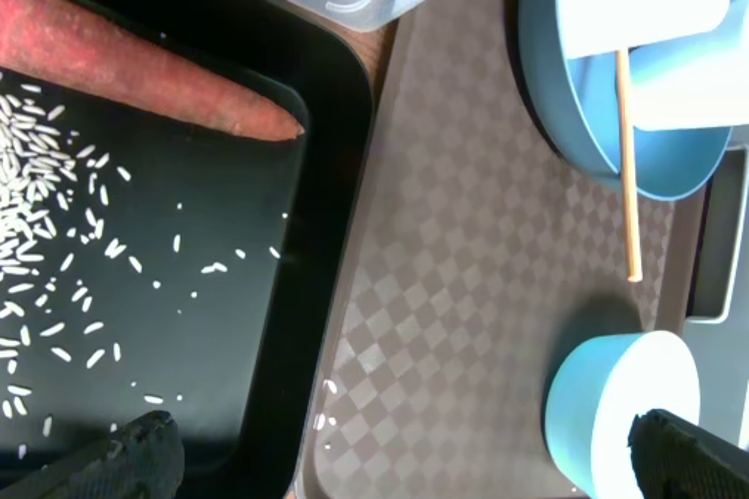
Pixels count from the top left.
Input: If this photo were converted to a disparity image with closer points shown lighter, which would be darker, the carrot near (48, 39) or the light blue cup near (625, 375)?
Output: The light blue cup.
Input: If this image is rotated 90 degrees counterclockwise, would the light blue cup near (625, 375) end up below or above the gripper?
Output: Above.
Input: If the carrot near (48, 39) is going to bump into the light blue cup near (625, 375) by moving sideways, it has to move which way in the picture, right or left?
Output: Right.
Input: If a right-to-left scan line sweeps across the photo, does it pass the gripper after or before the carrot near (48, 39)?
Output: Before.
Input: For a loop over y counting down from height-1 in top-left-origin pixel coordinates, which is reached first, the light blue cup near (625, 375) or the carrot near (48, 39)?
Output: The light blue cup.
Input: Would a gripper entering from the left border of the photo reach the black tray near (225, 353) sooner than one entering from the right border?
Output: Yes.
